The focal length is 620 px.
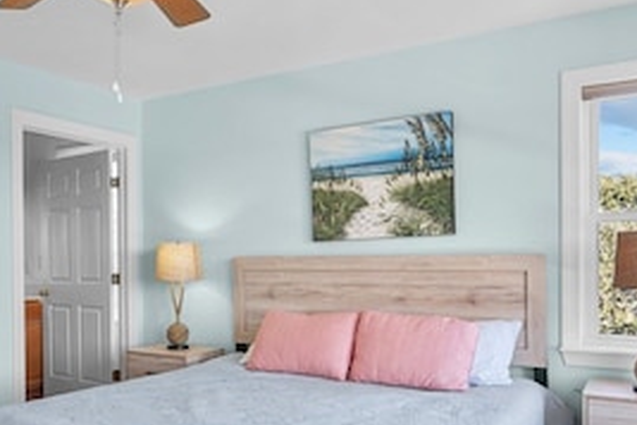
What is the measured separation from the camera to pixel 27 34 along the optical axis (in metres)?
3.29

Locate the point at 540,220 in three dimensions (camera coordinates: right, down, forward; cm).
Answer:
(112, 6, 332)

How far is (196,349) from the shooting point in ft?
13.1

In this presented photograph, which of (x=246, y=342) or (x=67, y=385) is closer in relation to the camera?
(x=246, y=342)

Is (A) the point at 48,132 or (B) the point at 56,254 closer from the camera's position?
(A) the point at 48,132

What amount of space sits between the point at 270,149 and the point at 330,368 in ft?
5.31

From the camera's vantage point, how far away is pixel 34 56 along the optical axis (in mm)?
3609

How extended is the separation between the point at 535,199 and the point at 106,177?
118 inches

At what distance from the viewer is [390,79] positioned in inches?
147

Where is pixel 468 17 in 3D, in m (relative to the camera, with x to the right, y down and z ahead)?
(0.73, -0.96, 3.30)

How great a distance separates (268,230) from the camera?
4073mm

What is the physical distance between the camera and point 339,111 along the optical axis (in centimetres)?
388

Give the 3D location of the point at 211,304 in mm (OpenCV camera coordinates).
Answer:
(-769, 655, 4261)

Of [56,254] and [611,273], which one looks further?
[56,254]

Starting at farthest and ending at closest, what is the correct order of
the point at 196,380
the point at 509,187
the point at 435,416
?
1. the point at 509,187
2. the point at 196,380
3. the point at 435,416

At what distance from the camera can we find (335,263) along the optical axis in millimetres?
3728

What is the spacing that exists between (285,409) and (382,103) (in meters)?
2.03

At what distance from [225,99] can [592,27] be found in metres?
2.22

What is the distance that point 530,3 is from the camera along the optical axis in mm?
3154

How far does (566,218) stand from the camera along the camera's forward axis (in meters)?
3.24

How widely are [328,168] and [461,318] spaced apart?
1.21m

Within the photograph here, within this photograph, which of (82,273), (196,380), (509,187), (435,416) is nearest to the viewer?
(435,416)

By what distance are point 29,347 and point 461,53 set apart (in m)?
4.02
